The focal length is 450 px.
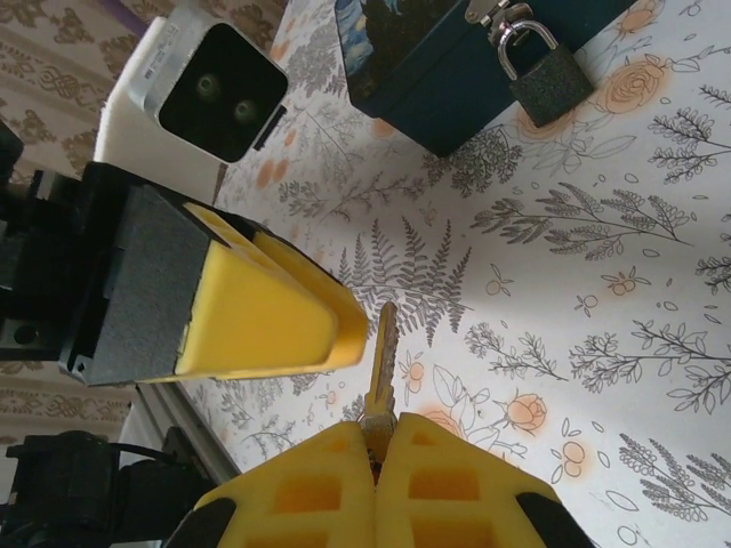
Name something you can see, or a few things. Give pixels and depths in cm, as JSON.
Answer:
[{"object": "blue tin", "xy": [434, 86], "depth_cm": 24.3}]

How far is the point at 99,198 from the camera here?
135 mm

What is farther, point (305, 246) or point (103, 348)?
point (305, 246)

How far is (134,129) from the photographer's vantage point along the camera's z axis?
154 millimetres

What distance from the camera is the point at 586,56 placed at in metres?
0.23

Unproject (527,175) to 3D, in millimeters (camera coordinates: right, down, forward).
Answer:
(85, -53, 240)

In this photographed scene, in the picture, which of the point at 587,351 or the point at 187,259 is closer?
the point at 187,259

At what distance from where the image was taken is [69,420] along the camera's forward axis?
0.64 m

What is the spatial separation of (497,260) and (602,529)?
0.13 meters

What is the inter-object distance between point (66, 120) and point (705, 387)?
71.7 centimetres

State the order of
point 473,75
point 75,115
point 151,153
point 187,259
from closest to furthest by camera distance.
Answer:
point 187,259
point 151,153
point 473,75
point 75,115

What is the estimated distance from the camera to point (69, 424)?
2.092 ft

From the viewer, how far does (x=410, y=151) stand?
1.062 feet

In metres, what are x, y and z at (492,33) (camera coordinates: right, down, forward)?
(0.062, -0.119, 0.220)

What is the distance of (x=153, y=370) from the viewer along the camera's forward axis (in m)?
0.11

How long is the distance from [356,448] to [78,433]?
39.4cm

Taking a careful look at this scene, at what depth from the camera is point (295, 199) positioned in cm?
44.5

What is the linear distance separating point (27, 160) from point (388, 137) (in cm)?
50.5
